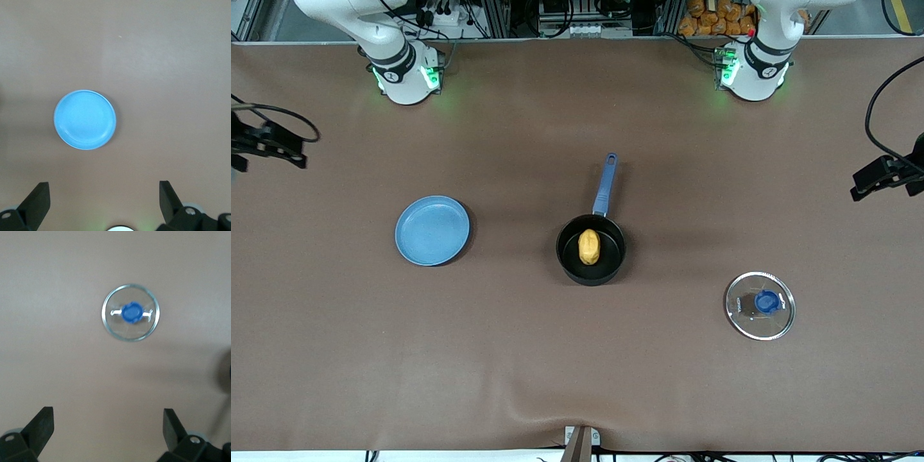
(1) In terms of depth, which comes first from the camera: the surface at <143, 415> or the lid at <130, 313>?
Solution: lid at <130, 313>
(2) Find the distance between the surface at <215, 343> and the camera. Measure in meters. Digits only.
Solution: 0.581
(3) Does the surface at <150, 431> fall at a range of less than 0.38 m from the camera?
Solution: no
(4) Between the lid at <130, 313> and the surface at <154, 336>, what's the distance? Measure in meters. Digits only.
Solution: 0.115
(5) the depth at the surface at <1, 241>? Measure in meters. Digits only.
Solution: 0.547
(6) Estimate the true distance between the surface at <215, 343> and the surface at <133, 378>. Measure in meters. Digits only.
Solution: 0.286
